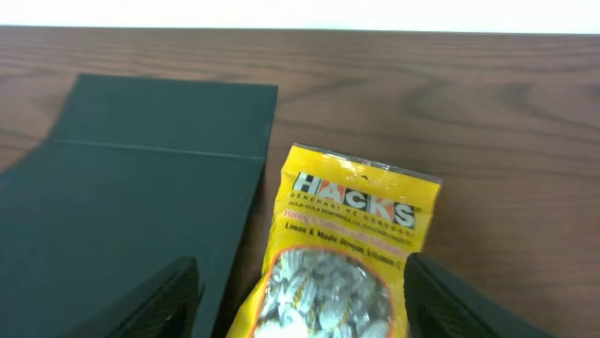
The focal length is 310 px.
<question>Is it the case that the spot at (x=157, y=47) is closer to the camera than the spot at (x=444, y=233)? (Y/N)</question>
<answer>N</answer>
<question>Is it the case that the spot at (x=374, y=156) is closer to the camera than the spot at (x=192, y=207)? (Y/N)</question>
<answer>N</answer>
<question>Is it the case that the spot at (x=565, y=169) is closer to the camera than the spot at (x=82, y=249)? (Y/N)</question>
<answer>N</answer>
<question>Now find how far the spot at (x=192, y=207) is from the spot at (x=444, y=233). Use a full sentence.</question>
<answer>Going straight from the spot at (x=444, y=233) to the spot at (x=192, y=207) covers 183 mm.</answer>
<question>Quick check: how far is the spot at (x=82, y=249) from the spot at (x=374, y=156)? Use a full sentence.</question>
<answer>The straight-line distance between the spot at (x=82, y=249) and the spot at (x=374, y=156) is 216 mm.</answer>
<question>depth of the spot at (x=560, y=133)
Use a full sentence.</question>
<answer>Along the camera's viewing axis, the spot at (x=560, y=133) is 254 mm out.</answer>
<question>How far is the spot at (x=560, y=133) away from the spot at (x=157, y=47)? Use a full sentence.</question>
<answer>The real-world distance between the spot at (x=560, y=133) and the spot at (x=157, y=47) is approximately 384 mm.</answer>
